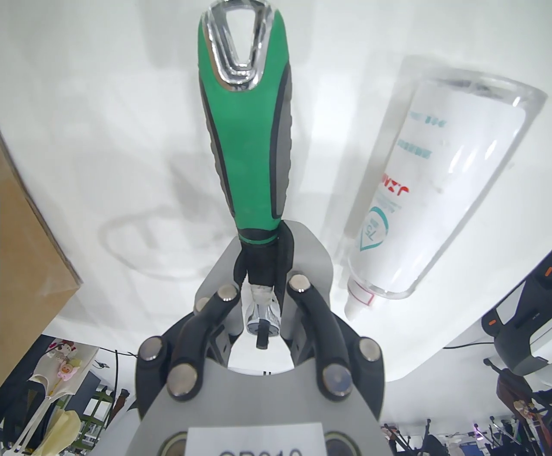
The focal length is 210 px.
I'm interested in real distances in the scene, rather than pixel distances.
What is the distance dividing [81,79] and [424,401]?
2655mm

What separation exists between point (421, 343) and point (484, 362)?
5.979ft

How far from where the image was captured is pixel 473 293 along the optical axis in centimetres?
15.4

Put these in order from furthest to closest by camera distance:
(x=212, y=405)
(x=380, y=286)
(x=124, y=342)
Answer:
(x=124, y=342)
(x=380, y=286)
(x=212, y=405)

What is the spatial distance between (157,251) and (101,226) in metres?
0.042

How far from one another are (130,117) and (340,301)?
18.8 centimetres

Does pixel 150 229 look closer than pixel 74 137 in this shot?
No

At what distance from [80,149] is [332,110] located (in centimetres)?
13.5

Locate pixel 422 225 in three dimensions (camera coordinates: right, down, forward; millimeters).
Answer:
(61, -1, 81)

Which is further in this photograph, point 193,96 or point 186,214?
point 186,214

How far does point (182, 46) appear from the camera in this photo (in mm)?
80

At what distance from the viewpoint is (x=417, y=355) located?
0.220 m

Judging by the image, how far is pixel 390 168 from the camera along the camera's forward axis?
3.40 inches

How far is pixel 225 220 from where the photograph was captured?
132 millimetres

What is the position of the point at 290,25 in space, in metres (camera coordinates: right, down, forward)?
(0.007, -0.077, 0.073)

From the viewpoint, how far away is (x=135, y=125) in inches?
3.96

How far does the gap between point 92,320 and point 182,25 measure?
0.979 ft

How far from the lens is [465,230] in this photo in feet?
0.396

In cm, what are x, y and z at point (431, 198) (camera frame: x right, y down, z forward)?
(6.0, -1.1, 7.5)

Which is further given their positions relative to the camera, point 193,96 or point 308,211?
point 308,211

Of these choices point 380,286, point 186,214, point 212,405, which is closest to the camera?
point 212,405

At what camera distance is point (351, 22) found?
71mm

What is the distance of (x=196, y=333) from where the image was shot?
6.9 cm
